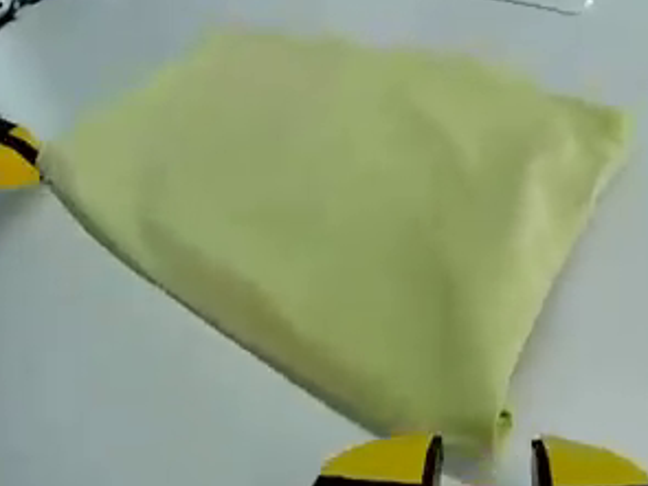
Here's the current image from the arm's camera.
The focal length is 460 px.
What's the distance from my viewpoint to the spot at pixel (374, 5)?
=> ~16 inches
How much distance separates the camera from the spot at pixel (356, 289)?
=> ~7 inches
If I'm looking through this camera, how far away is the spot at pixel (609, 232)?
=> ~7 inches
